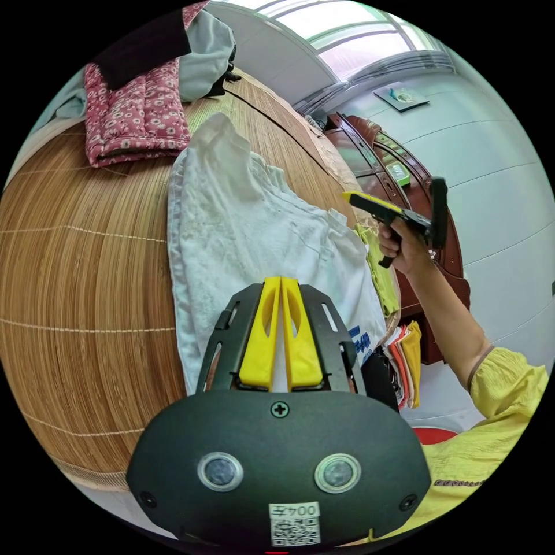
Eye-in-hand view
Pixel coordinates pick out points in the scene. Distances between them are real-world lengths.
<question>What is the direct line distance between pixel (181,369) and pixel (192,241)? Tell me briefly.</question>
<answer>Roughly 114 mm.</answer>
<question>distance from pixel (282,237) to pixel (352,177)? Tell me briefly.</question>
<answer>Looks like 1248 mm.</answer>
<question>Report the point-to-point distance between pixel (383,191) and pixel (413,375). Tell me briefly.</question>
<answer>approx 1290 mm</answer>
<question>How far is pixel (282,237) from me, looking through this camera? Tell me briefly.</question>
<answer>Looks like 262 mm.</answer>
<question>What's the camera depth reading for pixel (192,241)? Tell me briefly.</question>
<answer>Depth: 141 mm.</answer>
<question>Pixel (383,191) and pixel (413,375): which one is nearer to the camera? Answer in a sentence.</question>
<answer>Pixel (413,375) is nearer.</answer>
